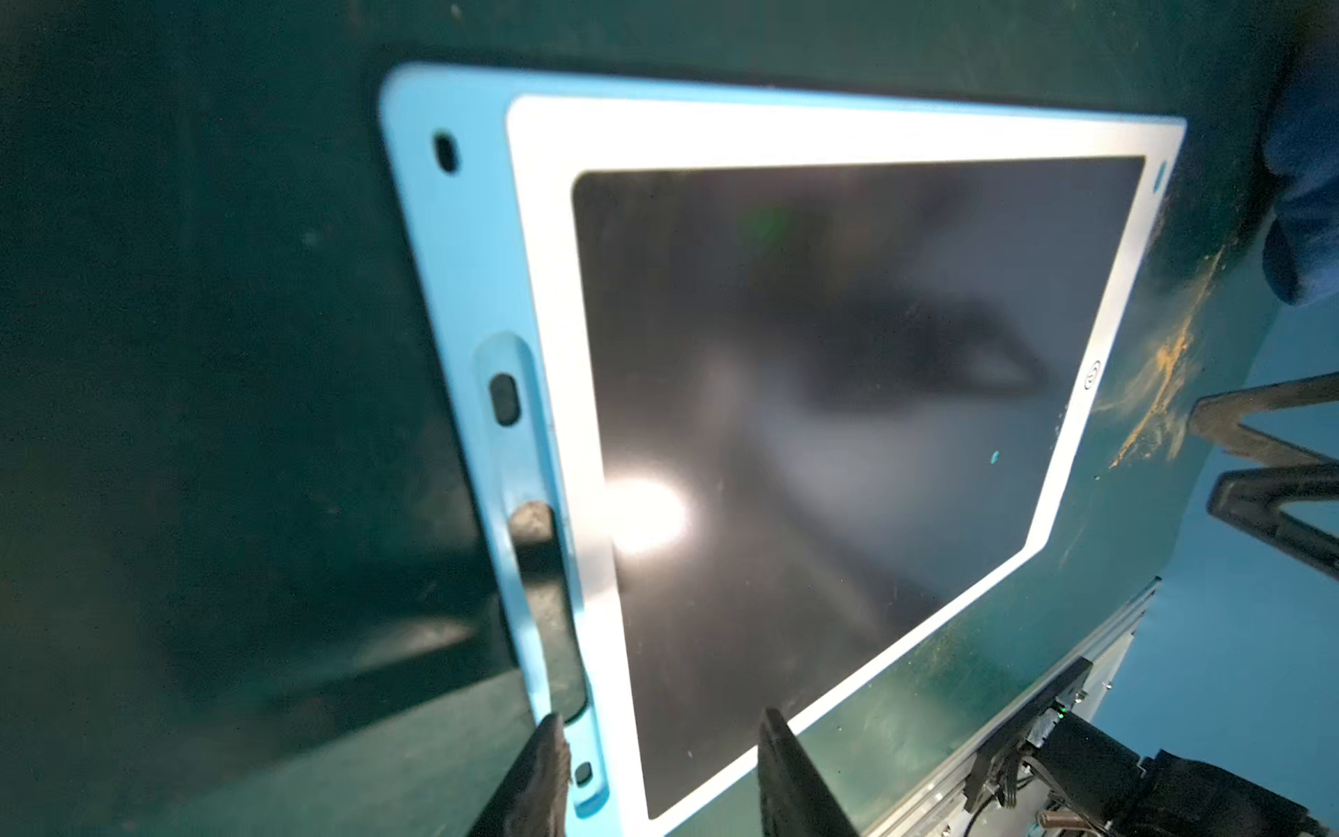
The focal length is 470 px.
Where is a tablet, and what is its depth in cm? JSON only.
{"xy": [774, 306], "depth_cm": 10.6}
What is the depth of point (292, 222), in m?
0.062
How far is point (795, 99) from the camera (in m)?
0.092
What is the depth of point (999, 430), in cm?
18.8
